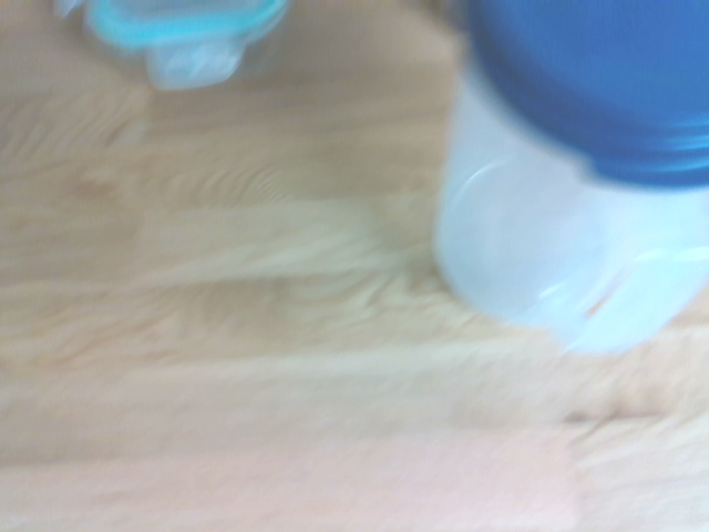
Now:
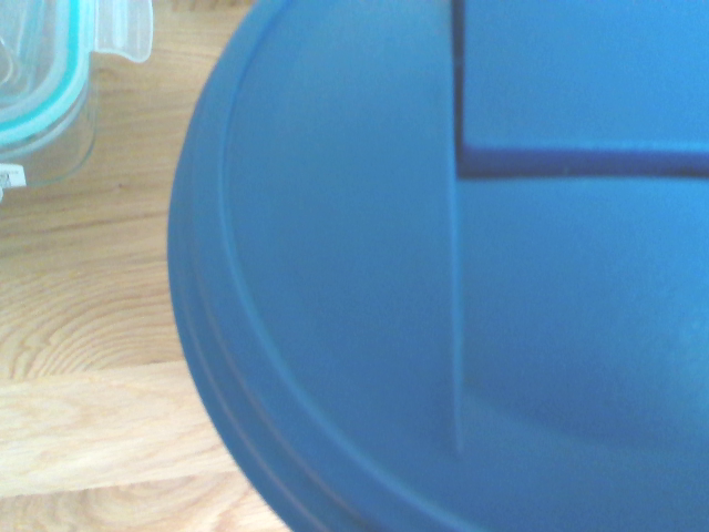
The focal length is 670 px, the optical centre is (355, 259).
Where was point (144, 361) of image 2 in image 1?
[316, 199]
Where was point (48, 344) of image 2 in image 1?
[249, 186]
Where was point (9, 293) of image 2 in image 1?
[220, 152]
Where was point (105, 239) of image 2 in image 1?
[285, 119]
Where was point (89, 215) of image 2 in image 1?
[273, 103]
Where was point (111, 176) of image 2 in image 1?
[287, 77]
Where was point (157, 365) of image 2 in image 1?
[325, 202]
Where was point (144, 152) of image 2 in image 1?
[310, 61]
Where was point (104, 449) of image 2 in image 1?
[291, 253]
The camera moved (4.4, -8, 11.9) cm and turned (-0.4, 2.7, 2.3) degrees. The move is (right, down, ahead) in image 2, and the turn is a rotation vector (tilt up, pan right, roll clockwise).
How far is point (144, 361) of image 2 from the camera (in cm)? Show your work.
Same point in image 1: (316, 199)
Lens distortion: small
With the camera's turn undone = (316, 199) rotated by (0.4, -2.7, -2.3) degrees = (282, 196)
Shift in y = 196 - 361 = -165 px
Pixels from centre = 196 - 259 = -63 px
Depth = (focal length · move down - pixels from centre · move ahead) / shift = (670 · (-8) - (-63) · 11.9) / (-165) = (-5360 - (-749.7)) / (-165) = -4610.3 / (-165) = 27.9 cm
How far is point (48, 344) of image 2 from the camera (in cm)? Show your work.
Same point in image 1: (249, 186)
Lens distortion: small
With the camera's turn undone = (249, 186) rotated by (0.4, -2.7, -2.3) degrees = (213, 186)
Shift in x = 213 - 48 = 165 px
Pixels from centre = 213 - 355 = -142 px
Depth = (focal length · move right - pixels from centre · move ahead) / shift = (670 · 4.4 - (-142) · 11.9) / 165 = (2948 - (-1689.8)) / 165 = 4637.8 / 165 = 28.1 cm
